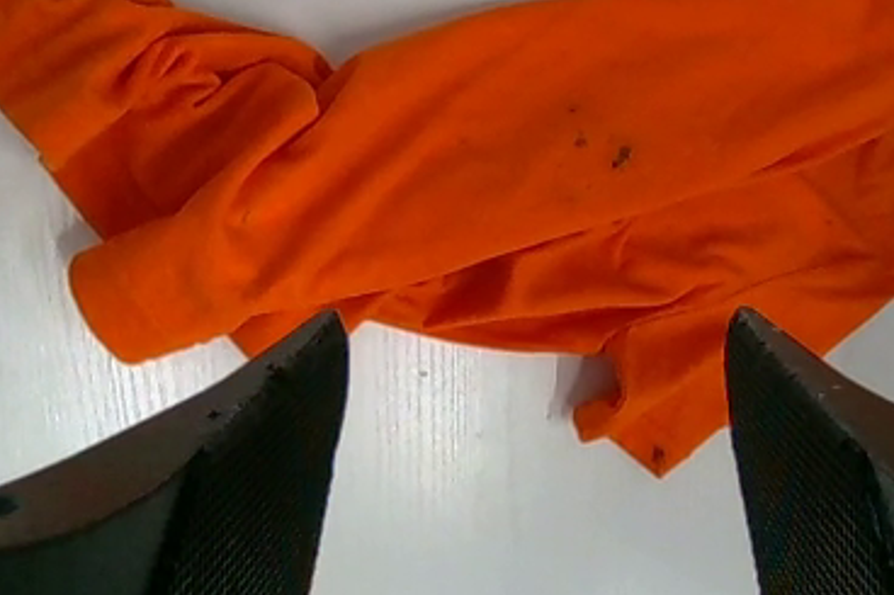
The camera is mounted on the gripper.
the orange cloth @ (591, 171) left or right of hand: right
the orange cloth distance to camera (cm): 41.1
